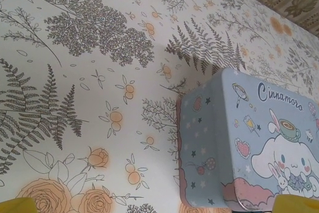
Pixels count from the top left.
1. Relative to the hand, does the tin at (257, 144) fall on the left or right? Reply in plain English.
Right for the tin at (257, 144).
